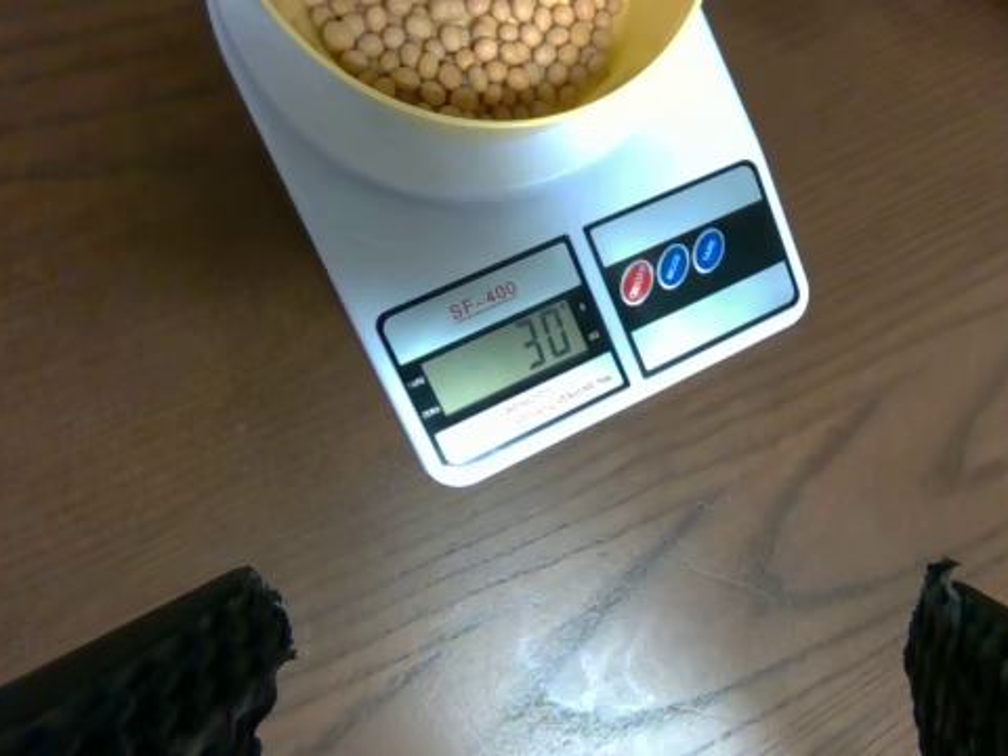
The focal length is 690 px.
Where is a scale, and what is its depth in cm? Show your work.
Pixel: (561, 261)
Edges: (320, 252), (721, 59)
Size in pixels = √((721 − 320)² + (252 − 59)²) = 445 px
True size ≈ 14.9 cm
Distance = focal length × true size ÷ size in pixels = 690 × 14.9 ÷ 445 = 23.1 cm
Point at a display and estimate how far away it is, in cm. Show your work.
Pixel: (538, 343)
Edges: (434, 389), (575, 325)
Size in pixels = √((575 − 434)² + (389 − 325)²) = 155 px
True size ≈ 5.0 cm
Distance = focal length × true size ÷ size in pixels = 690 × 5.0 ÷ 155 = 22.3 cm
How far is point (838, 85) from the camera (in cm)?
27.3
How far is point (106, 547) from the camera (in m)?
0.209
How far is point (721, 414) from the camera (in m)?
0.259
